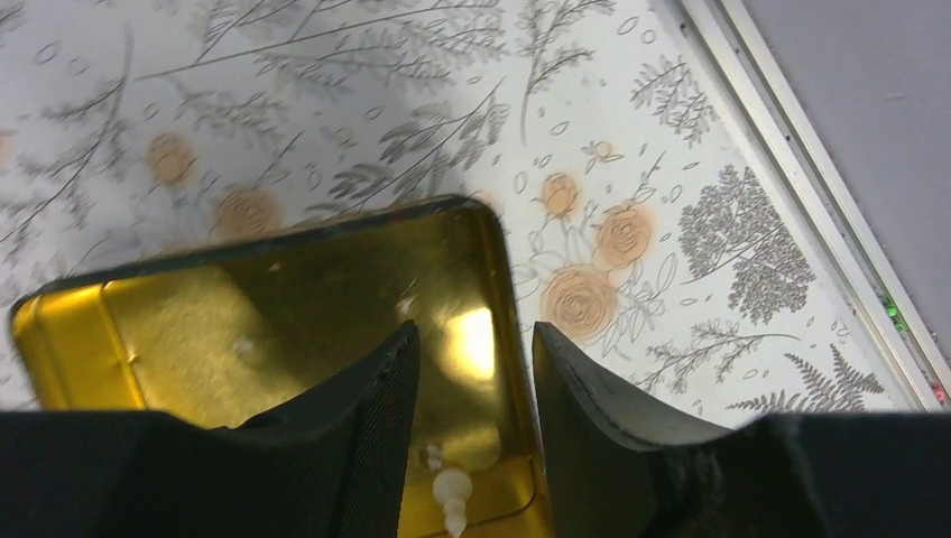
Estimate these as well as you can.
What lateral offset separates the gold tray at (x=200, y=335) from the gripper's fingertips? Left 0.125 m
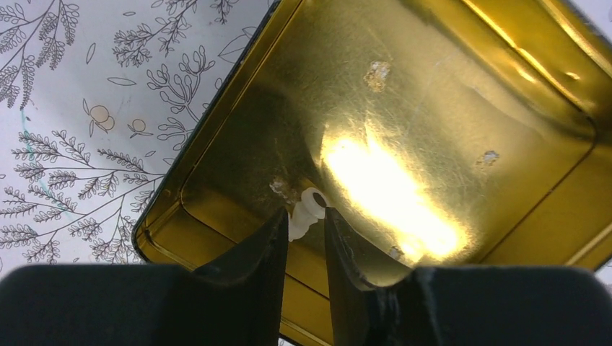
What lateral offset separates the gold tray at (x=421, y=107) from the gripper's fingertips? Right 0.059 m
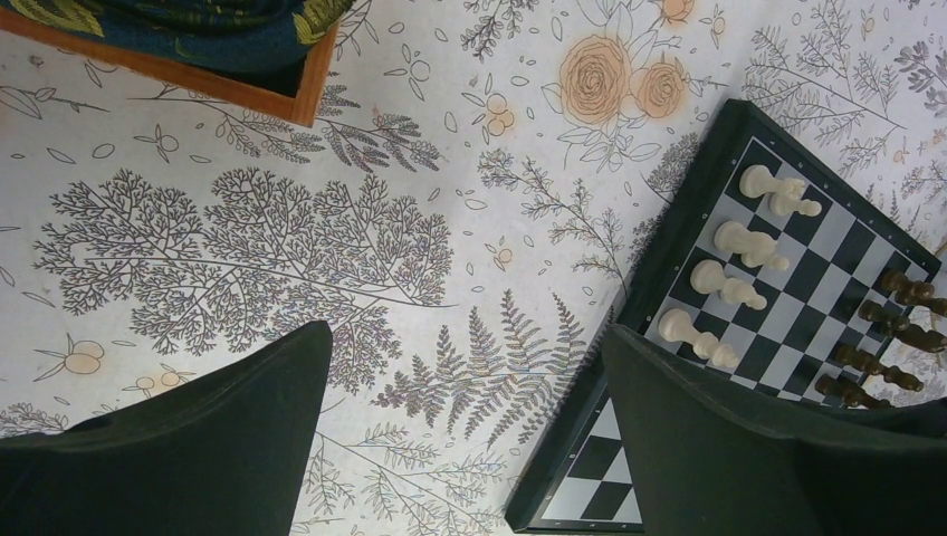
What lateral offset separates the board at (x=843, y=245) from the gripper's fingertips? Right 0.248 m
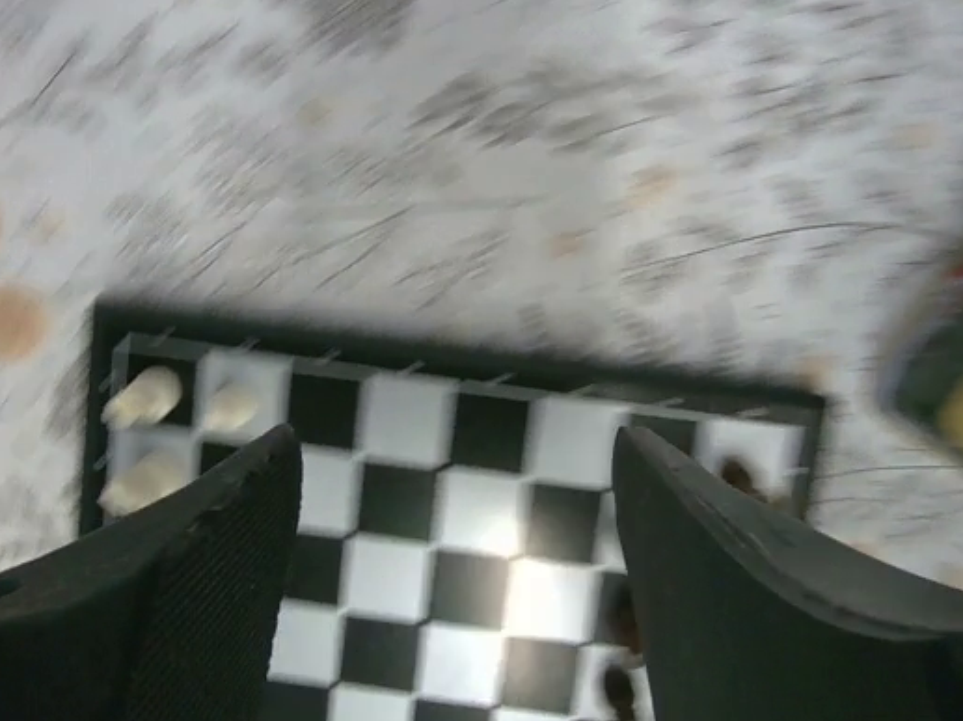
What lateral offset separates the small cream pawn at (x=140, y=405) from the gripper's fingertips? Left 0.120 m
